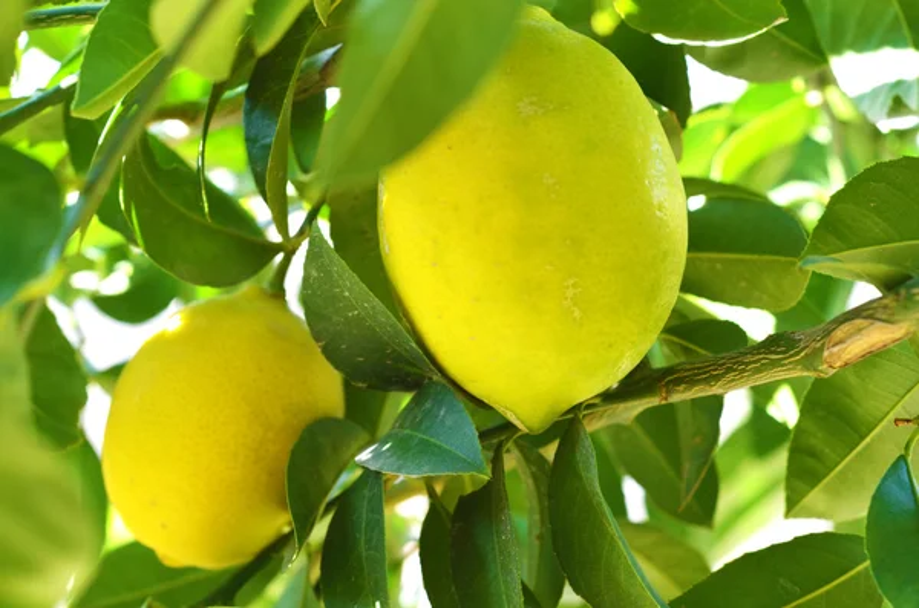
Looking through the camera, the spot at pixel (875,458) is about 51.8 cm away.
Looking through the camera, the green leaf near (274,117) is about 49.4 cm away.
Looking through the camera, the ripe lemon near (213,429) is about 51.5 cm away.
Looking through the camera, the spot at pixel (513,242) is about 42.8 cm away.
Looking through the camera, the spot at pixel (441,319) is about 44.7 cm away.
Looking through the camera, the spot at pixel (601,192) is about 43.2 cm away.
